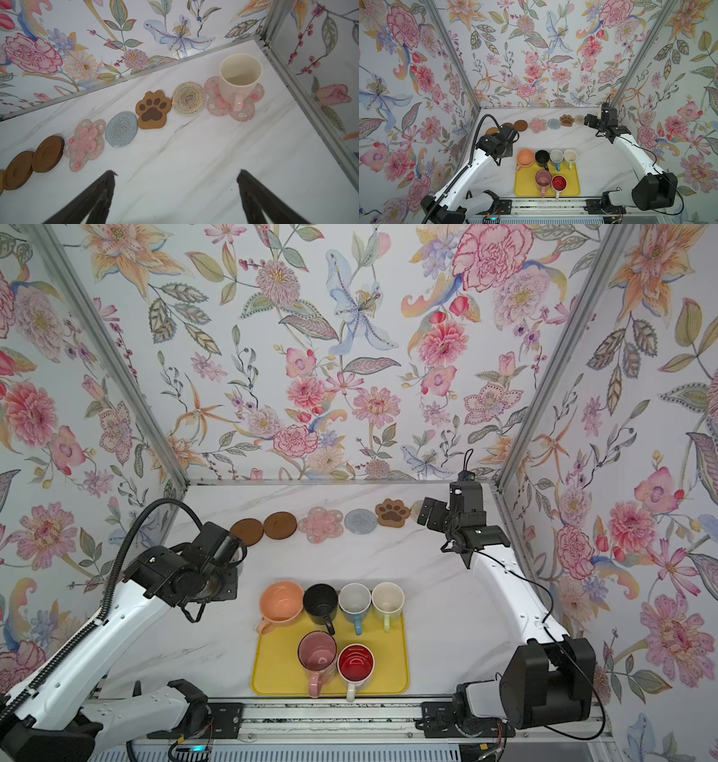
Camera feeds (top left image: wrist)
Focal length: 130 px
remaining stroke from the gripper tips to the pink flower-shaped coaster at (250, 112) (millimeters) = 215
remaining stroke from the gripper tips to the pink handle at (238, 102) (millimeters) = 159
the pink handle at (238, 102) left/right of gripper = right
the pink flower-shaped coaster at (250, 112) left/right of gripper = right
